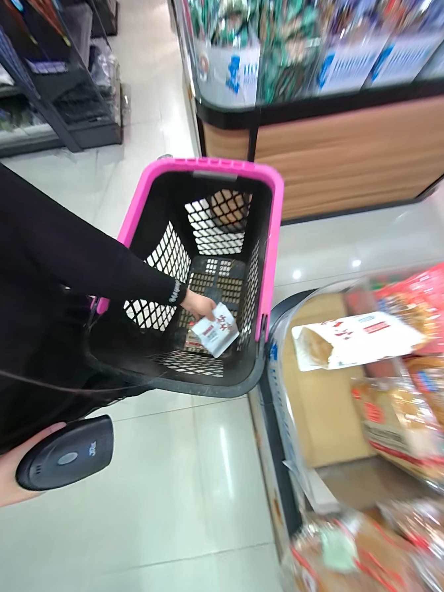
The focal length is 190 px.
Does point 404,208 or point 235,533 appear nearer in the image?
point 235,533

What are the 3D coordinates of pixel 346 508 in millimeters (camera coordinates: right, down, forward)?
(162, 278, 244)

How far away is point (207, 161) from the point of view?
1.639 feet

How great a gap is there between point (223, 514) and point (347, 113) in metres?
1.965

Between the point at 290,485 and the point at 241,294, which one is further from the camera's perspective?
the point at 241,294

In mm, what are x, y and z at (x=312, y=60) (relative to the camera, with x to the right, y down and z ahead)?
(279, -730, 578)

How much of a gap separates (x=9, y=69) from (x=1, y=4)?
423 mm

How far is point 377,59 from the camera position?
0.590 m

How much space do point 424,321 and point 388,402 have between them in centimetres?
13.2

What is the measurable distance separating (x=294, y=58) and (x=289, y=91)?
87 mm

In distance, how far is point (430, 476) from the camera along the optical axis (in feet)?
0.755

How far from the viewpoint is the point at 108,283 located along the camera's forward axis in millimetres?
340

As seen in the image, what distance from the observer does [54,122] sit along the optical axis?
1.596 metres

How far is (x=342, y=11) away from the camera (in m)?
0.570

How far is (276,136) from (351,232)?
3.350ft

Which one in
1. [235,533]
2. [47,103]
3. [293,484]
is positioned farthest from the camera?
[47,103]

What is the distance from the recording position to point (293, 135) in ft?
2.503

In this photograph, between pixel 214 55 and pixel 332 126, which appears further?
pixel 332 126

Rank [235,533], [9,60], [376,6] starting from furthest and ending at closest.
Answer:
[9,60], [235,533], [376,6]

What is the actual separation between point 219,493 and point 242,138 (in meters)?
1.837

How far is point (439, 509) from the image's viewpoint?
0.684 feet

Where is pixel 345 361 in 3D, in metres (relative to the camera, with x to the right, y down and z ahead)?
(0.170, 0.091, 0.258)

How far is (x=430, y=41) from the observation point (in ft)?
1.904
